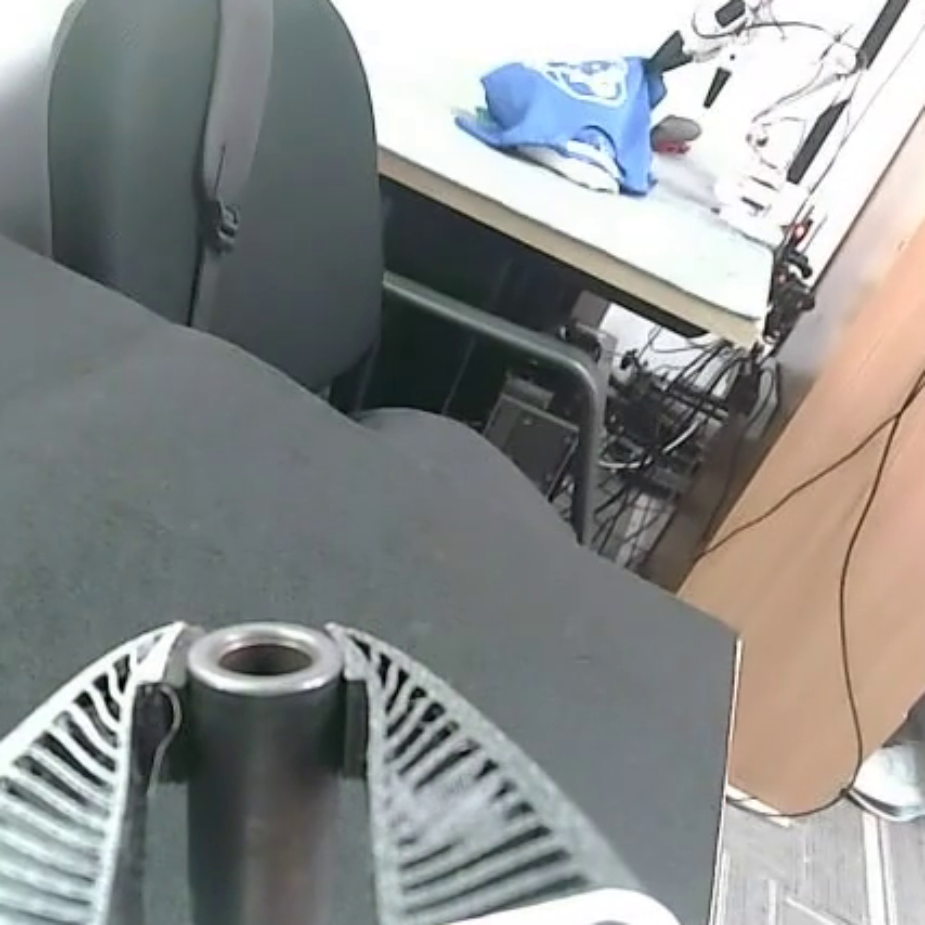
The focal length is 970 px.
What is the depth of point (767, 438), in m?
1.285
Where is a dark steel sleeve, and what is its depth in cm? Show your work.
Position in the image: (263, 783)
Endpoints: (189, 788), (339, 788)
Size in pixels = 339 − 189 = 150 px
Real size ≈ 1.9 cm
Distance = focal length × real size / size in pixels = 970 × 1.9 / 150 = 12.3 cm
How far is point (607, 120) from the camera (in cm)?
122.1
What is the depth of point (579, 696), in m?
0.405
